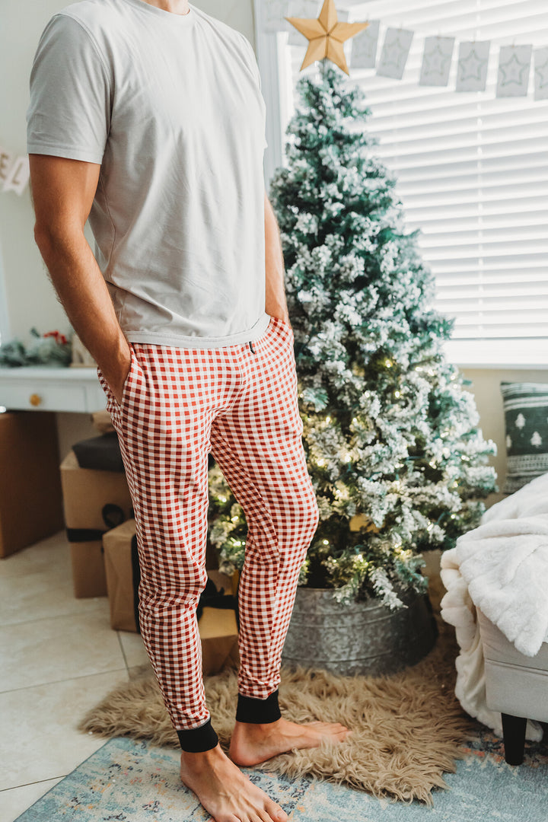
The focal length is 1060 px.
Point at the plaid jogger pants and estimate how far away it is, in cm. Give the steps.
Location: (176, 501)
Opposite edges: (199, 725), (216, 350)
Size in pixels = √((216 − 199)² + (725 − 350)²) = 375 px
True size ≈ 76.2 cm
Depth = focal length × true size / size in pixels = 1060 × 76.2 / 375 = 215.4 cm
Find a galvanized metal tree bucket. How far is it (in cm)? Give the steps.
Location: (358, 634)
Opposite edges: (287, 635), (436, 632)
Size in pixels = √((436 − 287)² + (635 − 632)²) = 149 px
True size ≈ 36.9 cm
Depth = focal length × true size / size in pixels = 1060 × 36.9 / 149 = 262.5 cm
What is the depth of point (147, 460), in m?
2.059
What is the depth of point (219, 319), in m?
2.103
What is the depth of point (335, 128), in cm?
252.3
